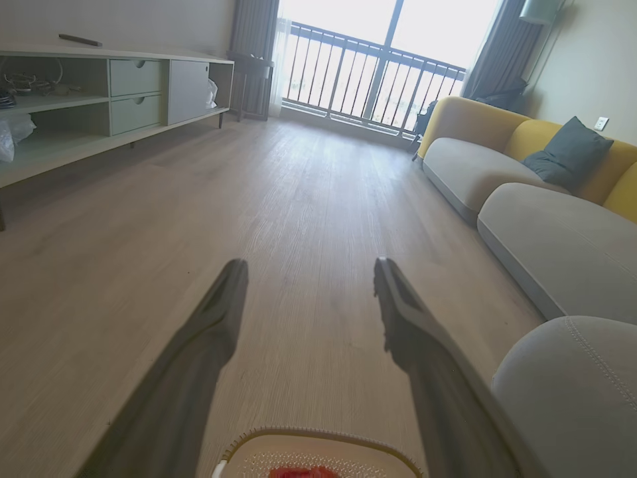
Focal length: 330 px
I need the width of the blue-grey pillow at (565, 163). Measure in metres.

I'd say 0.365 m.

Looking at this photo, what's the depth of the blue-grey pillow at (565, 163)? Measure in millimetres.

It's 1703 mm away.

